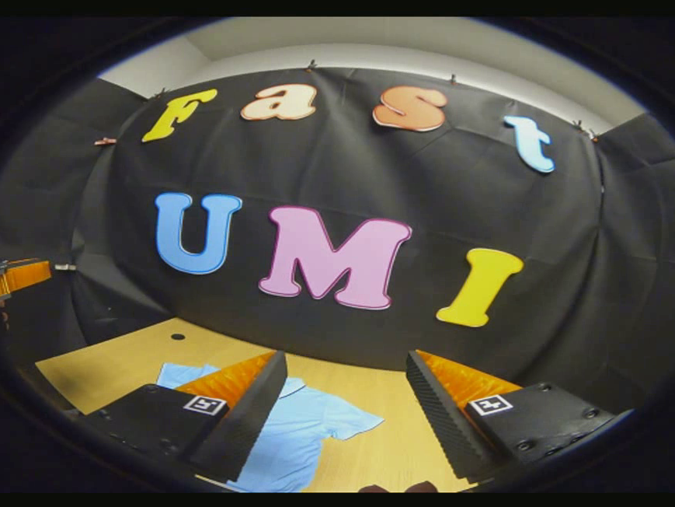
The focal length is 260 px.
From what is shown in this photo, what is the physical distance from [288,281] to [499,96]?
933mm

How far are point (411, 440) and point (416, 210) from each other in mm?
711

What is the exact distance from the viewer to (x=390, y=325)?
699 millimetres

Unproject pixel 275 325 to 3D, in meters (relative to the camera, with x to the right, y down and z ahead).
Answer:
(-0.202, 0.262, 0.753)

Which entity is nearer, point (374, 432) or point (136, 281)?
point (374, 432)

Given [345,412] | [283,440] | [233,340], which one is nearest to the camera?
[283,440]

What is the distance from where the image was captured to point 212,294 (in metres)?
0.73

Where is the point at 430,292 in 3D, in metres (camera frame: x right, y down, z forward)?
(0.261, 0.125, 0.653)

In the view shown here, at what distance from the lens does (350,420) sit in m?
0.53

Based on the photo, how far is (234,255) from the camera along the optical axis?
70.5 cm

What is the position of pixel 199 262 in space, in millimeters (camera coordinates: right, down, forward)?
(-432, 30, 688)

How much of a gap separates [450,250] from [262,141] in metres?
0.64

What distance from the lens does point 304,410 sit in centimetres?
54.3

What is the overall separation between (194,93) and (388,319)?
111.9 cm

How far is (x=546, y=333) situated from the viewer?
2.003 feet

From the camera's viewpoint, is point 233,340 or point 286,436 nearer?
point 286,436

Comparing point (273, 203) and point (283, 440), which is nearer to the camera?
point (283, 440)

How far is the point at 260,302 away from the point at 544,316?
0.95 meters

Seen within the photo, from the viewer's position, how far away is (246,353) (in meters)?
0.78

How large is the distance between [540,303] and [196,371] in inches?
44.67

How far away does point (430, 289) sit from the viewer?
651mm

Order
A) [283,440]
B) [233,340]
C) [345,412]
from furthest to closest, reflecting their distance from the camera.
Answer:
[233,340] > [345,412] > [283,440]

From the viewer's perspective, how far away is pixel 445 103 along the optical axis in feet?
1.76
